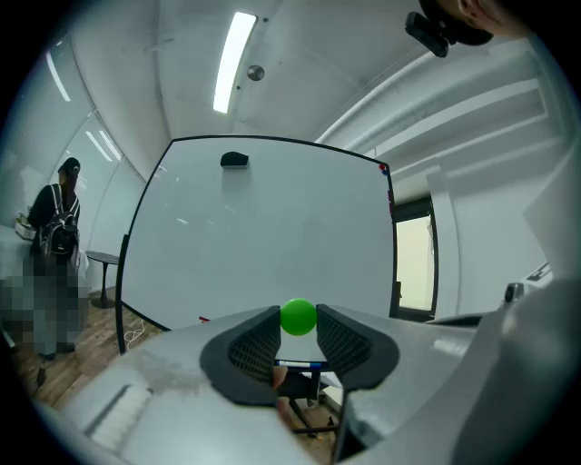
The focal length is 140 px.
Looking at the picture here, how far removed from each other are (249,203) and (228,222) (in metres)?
0.100

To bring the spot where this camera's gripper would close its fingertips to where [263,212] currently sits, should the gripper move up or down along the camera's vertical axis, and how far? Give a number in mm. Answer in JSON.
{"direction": "up", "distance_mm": 128}

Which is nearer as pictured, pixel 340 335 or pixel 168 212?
pixel 340 335

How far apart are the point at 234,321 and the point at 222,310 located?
424 mm

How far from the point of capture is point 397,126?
0.547m

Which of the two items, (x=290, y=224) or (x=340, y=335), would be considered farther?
(x=290, y=224)

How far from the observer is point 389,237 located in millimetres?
491

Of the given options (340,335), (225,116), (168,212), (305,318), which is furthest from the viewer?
(225,116)

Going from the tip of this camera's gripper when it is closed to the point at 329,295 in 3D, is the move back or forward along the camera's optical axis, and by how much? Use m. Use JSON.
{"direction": "forward", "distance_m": 0.317}

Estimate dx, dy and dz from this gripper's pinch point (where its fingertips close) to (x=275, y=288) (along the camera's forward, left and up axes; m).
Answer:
(0.311, 0.064, -0.122)

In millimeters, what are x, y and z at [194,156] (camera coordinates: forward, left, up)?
(517, 466, 368)

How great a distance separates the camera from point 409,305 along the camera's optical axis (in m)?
0.838

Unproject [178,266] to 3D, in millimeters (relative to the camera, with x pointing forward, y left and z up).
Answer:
(409, 419, -119)

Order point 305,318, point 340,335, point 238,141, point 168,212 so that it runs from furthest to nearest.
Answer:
point 238,141
point 168,212
point 305,318
point 340,335

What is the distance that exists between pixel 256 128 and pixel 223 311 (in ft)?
8.372

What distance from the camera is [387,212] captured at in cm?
51.5

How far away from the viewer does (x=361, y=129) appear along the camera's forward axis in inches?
25.91

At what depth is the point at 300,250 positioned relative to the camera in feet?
1.492

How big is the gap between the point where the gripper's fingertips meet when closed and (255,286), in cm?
35.4

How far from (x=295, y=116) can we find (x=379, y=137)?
1517 mm

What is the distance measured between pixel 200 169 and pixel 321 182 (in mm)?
529

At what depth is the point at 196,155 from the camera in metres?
0.518

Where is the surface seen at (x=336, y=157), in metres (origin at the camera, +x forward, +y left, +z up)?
(0.558, -0.197, 0.347)

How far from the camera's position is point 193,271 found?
0.411 meters

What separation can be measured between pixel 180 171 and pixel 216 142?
222mm

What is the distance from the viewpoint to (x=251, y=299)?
1.337 feet

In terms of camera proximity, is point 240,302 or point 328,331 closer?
point 328,331
